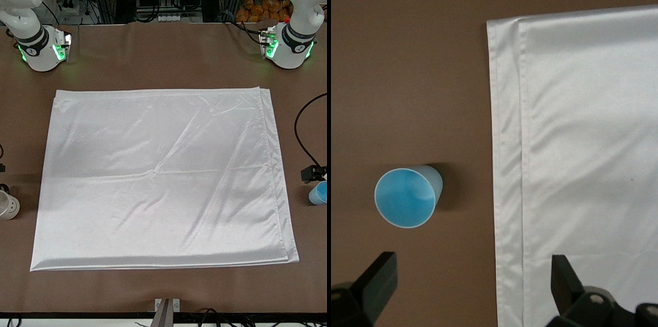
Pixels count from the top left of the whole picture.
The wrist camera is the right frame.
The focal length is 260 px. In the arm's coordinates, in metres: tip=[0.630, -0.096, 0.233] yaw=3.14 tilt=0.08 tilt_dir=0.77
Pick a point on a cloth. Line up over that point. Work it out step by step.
Cloth: at (598, 163)
Going straight down, the gripper lands at: (493, 185)
Gap right in the picture ≈ 0.153 m
Gap up in the picture ≈ 0.030 m
Picture right, in the arm's axes = (cos(yaw), sin(yaw)) = (cos(3.14), sin(3.14)) = (-1.000, 0.002)
Picture up, in the arm's axes = (-sin(yaw), cos(yaw)) = (-0.002, -1.000)
Move = gap right · picture right + gap up · picture up = 0.153 · (-1.000, 0.002) + 0.030 · (-0.002, -1.000) = (-0.153, -0.030) m
Goal = tip + move = (0.630, -0.096) + (-0.153, -0.030) = (0.477, -0.126) m
Distance to move = √((-0.153)² + (-0.030)²) = 0.156 m
Already lined up (within 0.02 m)? 0.156 ≥ 0.02, so no
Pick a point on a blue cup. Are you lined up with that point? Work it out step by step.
Blue cup: at (407, 197)
Going straight down, the gripper lands at: (493, 185)
Gap right in the picture ≈ -0.127 m
Gap up in the picture ≈ -0.014 m
Picture right, in the arm's axes = (cos(yaw), sin(yaw)) = (cos(3.14), sin(3.14)) = (-1.000, 0.002)
Picture up, in the arm's axes = (-sin(yaw), cos(yaw)) = (-0.002, -1.000)
Move = gap right · picture right + gap up · picture up = -0.127 · (-1.000, 0.002) + (-0.014) · (-0.002, -1.000) = (0.127, 0.014) m
Goal = tip + move = (0.630, -0.096) + (0.127, 0.014) = (0.757, -0.082) m
Distance to move = √(0.127² + 0.014²) = 0.128 m
Lined up (within 0.02 m)? 0.128 ≥ 0.02, so no
